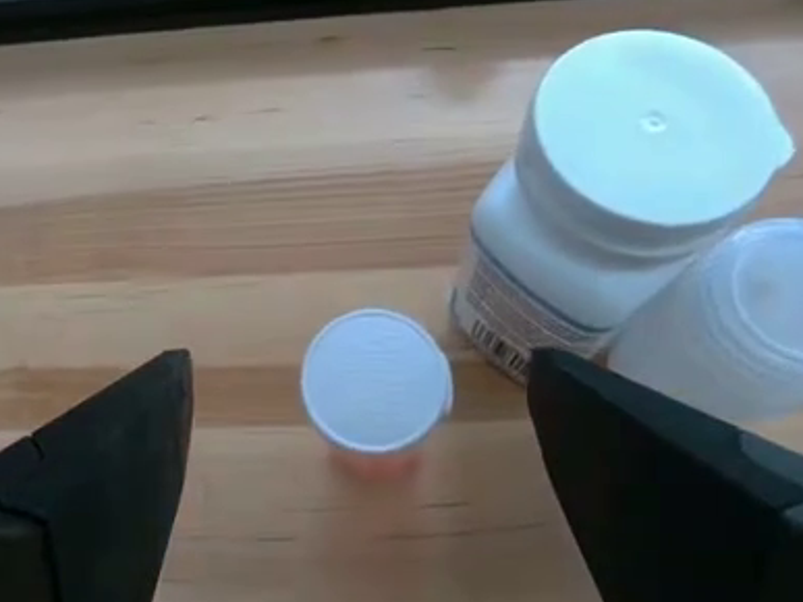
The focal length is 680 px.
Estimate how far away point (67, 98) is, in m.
0.23
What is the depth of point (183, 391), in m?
0.10
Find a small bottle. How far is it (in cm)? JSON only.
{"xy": [772, 324], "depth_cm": 11.9}
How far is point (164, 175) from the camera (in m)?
0.22
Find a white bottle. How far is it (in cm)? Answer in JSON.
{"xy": [656, 144], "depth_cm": 10.9}
